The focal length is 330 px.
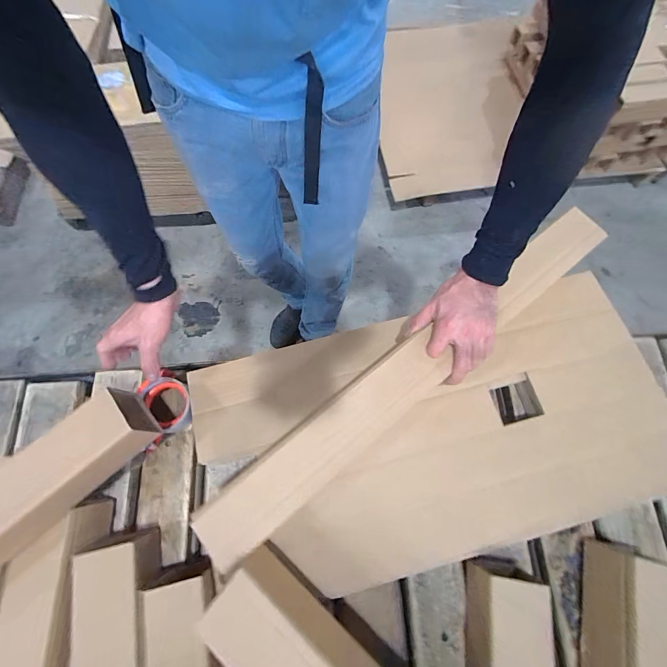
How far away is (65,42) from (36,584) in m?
0.59

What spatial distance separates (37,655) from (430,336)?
61.3 cm

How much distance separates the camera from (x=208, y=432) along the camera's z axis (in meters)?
0.48

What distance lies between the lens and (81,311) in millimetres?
1185

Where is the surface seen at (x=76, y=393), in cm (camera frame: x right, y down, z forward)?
(-43.9, 10.3, 55.5)

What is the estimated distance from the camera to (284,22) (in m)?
0.26

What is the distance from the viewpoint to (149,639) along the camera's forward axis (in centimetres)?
38.8

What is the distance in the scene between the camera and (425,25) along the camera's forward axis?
1.66 m

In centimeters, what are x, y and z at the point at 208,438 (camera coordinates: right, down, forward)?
(-18.6, 15.5, 48.3)

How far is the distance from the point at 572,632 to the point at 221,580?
47.2 cm

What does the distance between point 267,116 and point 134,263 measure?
27.2 centimetres

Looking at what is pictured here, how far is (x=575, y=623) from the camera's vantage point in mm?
436

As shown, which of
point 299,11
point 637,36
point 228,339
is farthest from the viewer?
point 228,339

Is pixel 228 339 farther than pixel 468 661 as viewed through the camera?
Yes

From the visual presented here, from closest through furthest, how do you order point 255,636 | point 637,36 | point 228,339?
1. point 637,36
2. point 255,636
3. point 228,339

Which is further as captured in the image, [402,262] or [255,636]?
[402,262]

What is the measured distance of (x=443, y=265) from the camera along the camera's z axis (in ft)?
4.12

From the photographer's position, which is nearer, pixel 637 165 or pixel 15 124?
pixel 15 124

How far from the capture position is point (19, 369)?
3.661ft

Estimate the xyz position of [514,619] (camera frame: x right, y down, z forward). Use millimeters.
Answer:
(214, 338, 384)

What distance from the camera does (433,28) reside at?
1.64m

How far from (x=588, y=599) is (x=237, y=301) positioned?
1157mm

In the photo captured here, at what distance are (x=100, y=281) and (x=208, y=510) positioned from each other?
1184 mm
